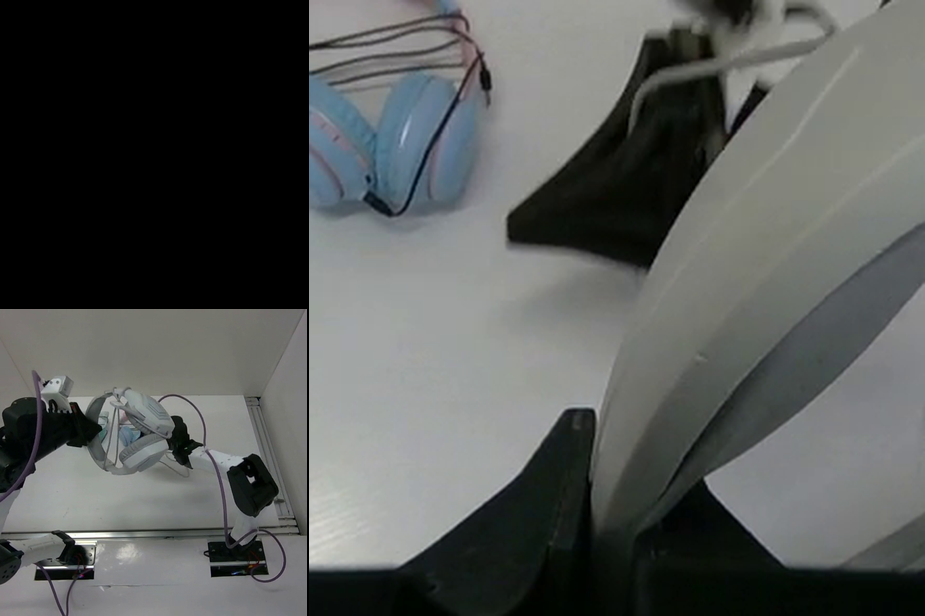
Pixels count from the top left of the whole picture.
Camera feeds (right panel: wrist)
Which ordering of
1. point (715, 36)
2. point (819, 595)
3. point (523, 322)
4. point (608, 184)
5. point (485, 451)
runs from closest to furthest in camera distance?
1. point (819, 595)
2. point (715, 36)
3. point (608, 184)
4. point (485, 451)
5. point (523, 322)

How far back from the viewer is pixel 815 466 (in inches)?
24.42

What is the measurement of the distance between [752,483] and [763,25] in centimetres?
38.1

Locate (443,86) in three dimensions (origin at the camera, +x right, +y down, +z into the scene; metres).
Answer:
(-0.112, -0.144, 0.547)

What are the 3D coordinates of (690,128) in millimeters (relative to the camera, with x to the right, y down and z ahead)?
(30, -72, 333)

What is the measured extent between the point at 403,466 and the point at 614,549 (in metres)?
0.470

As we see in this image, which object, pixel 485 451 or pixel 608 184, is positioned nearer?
pixel 608 184

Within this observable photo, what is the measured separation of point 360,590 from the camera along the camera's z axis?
35mm

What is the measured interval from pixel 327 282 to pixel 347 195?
6.2 cm

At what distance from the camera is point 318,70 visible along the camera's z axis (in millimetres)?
590

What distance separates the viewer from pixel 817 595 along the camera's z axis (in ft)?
0.107

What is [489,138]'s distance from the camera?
0.624m

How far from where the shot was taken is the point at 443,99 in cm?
53.9

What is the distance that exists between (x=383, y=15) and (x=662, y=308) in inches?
23.75

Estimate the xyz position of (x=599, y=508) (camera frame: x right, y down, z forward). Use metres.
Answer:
(-0.002, 0.023, 0.095)

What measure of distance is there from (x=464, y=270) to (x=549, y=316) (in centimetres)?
6.8

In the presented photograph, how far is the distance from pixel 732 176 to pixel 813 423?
0.570 meters

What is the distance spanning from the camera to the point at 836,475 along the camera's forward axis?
2.043 feet

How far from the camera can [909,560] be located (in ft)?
2.023

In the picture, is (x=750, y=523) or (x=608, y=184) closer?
(x=608, y=184)

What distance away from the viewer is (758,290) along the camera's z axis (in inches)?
2.94

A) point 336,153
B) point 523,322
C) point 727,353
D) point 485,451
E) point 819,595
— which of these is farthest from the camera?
point 523,322

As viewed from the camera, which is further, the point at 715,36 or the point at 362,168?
the point at 362,168
